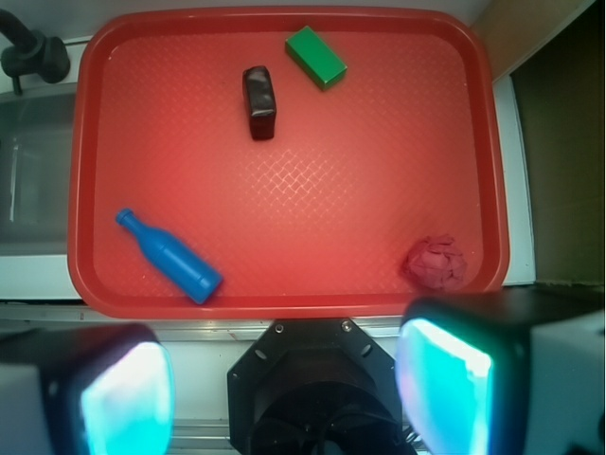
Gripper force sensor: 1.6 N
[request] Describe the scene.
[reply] A red tray holds a blue bottle, a green block, a small dark block-like object and a crumpled reddish-pink ball. Parts of a gripper with glowing cyan areas are at the bottom of the view. A grey sink with a dark faucet is partly visible at the left.
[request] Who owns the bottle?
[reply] Can't tell from the photo.
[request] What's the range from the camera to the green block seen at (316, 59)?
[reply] About 29.5 cm from the camera.
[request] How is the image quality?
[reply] Slightly soft, with bright glare near the bottom.
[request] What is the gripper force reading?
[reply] The gripper force reading is 1.6 N.
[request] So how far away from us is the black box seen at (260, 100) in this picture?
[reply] Maybe 25.7 cm.
